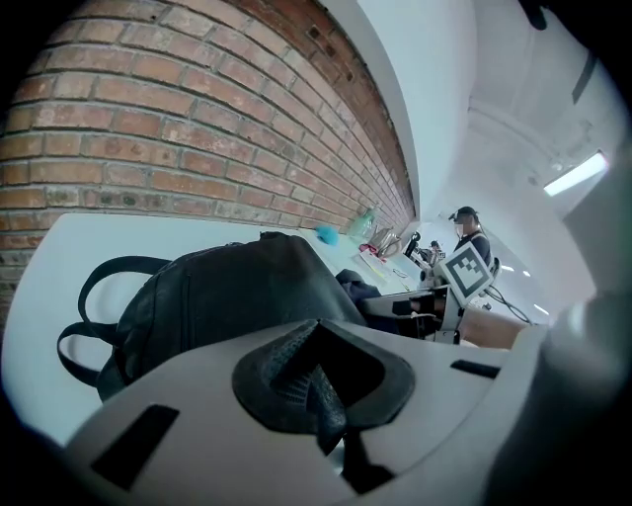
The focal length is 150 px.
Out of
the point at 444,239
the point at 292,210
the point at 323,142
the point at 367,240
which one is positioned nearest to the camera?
the point at 323,142

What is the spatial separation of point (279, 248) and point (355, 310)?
0.462ft

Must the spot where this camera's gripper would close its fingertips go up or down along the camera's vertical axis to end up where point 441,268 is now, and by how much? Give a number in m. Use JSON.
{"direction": "up", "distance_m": 0.028}

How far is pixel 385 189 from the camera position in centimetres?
103.7

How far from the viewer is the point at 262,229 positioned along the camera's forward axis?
51.9cm

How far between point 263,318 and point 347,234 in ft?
3.157

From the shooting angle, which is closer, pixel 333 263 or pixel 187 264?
pixel 187 264

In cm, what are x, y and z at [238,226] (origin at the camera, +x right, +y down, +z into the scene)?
(-25.1, -7.2, 45.5)

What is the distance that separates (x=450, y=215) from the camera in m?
2.788

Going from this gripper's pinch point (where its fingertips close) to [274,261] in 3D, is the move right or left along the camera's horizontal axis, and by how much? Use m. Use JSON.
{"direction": "left", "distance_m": 0.064}

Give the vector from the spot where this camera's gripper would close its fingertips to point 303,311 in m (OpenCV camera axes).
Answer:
(-0.020, 0.014, 0.041)

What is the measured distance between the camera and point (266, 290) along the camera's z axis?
0.535ft

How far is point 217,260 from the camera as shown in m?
0.186

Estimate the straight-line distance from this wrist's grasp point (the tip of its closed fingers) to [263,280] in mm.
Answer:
96

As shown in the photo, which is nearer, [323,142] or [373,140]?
[323,142]

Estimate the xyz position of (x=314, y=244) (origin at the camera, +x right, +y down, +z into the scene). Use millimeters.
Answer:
(-2, -18, 632)

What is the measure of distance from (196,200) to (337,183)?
0.569 metres

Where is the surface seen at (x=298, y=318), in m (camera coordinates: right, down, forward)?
(-0.017, 0.073, 0.147)

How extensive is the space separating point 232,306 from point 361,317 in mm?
156

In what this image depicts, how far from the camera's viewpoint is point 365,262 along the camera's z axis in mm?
689

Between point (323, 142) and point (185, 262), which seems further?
point (323, 142)

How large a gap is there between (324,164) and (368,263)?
0.486 meters

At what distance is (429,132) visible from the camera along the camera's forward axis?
0.611 m

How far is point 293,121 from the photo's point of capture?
36.1cm

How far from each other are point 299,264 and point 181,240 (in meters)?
0.299

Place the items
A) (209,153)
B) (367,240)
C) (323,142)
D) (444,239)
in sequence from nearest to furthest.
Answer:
(209,153) < (323,142) < (367,240) < (444,239)

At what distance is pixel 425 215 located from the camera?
216.9cm
